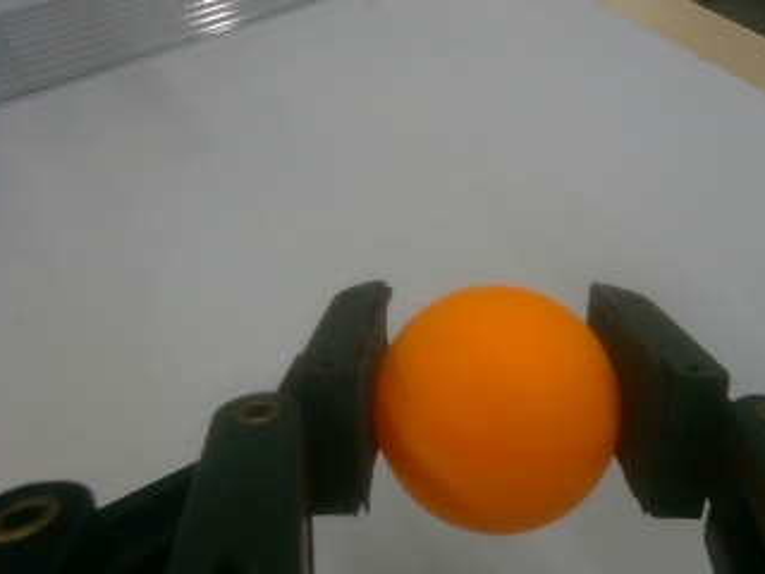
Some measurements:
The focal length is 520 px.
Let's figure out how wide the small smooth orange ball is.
0.037 m
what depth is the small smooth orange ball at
0.072 m
